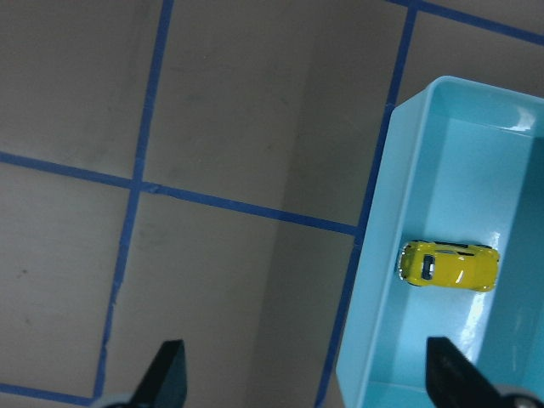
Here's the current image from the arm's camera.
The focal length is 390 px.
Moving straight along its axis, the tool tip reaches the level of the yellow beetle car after 0.234 m.
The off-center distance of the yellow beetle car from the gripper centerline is 0.153 m to the right.
